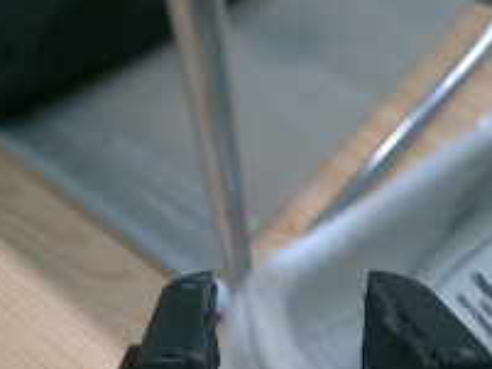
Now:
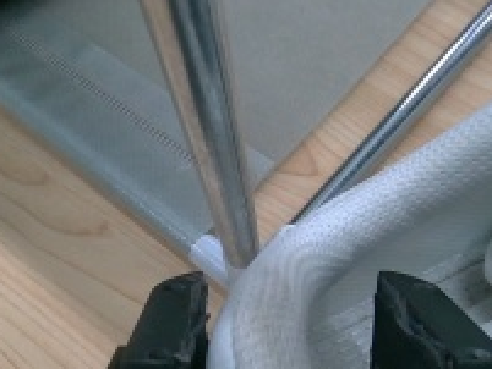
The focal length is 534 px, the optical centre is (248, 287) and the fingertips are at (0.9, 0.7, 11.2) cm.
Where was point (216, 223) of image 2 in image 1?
[223, 261]
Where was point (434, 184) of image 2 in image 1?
[366, 227]
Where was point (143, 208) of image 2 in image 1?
[159, 256]
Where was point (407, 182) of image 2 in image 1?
[348, 225]
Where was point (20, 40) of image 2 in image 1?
[62, 131]
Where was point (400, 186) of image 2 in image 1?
[344, 228]
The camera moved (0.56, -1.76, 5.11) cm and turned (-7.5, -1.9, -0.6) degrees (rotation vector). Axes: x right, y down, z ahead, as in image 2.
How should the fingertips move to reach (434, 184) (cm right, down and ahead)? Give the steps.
In image 1: (366, 227)
Lens distortion: small
With the camera's turn undone = (366, 227) rotated by (7.5, 1.9, 0.6) degrees = (389, 155)
Shift in x = 389 − 434 = -45 px
Pixels from centre = 389 − 248 = 141 px
Depth = (focal length × move right − pixels from centre × move ahead) ÷ shift = (534 × 0.56 − 141 × 5.11) ÷ (-45) = (299.04 − 720.51) ÷ (-45) = -421.47 ÷ (-45) = 9.4 cm
Right of the camera = (x − centre x) × depth ÷ focal length = (434 − 248) × 9.4 ÷ 534 = 3.3 cm
Down from the camera = (y − centre y) × depth ÷ focal length = (184 − 287) × 9.4 ÷ 534 = -1.8 cm
Offset = (right, down, depth) − fingertips = (3.3, -1.8, 9.4) − (0.9, 0.7, 11.2) = (2.4, -2.5, -1.8) cm
Would the fingertips close on that exact spot? no
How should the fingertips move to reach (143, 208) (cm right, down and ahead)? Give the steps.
In image 1: (159, 256)
Lens distortion: small
With the camera's turn undone = (159, 256) rotated by (7.5, 1.9, 0.6) degrees = (177, 184)
Shift in x = 177 − 143 = 34 px
Pixels from centre = 177 − 248 = -71 px
Depth = (focal length × move right − pixels from centre × move ahead) ÷ shift = (534 × 0.56 − (-71) × 5.11) ÷ 34 = (299.04 − (-362.81)) ÷ 34 = 661.85 ÷ 34 = 19.5 cm
Right of the camera = (x − centre x) × depth ÷ focal length = (143 − 248) × 19.5 ÷ 534 = -3.8 cm
Down from the camera = (y − centre y) × depth ÷ focal length = (208 − 287) × 19.5 ÷ 534 = -2.9 cm
Offset = (right, down, depth) − fingertips = (-3.8, -2.9, 19.5) − (0.9, 0.7, 11.2) = (-4.7, -3.6, 8.3) cm
Would the fingertips close on that exact spot? no
